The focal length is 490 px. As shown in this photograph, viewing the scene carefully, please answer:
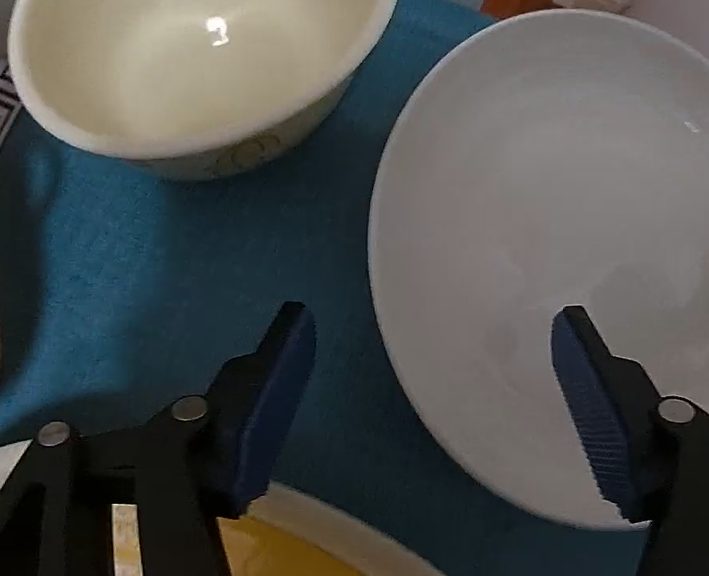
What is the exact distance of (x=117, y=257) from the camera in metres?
0.146

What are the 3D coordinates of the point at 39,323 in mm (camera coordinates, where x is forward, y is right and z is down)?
(139, -106, 16)

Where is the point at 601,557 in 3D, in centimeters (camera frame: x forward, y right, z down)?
(13.4, 7.9, 9.7)

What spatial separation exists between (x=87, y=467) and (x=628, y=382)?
94 millimetres

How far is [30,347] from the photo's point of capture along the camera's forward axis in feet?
0.449

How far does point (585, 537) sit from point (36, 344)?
0.625ft

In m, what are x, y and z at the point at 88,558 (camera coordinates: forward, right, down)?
(0.058, -0.041, 0.042)

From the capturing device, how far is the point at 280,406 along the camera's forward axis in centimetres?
9.3

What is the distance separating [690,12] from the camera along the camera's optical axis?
2.131 ft

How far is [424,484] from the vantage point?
140 millimetres

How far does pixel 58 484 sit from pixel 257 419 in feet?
0.120

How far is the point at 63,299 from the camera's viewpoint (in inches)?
5.55

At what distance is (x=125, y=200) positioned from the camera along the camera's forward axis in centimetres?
15.0

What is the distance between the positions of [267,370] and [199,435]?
21mm

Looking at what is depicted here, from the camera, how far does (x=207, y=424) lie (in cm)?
7.6

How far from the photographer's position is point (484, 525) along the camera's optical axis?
0.138m

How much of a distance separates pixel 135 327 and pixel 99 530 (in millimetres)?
85
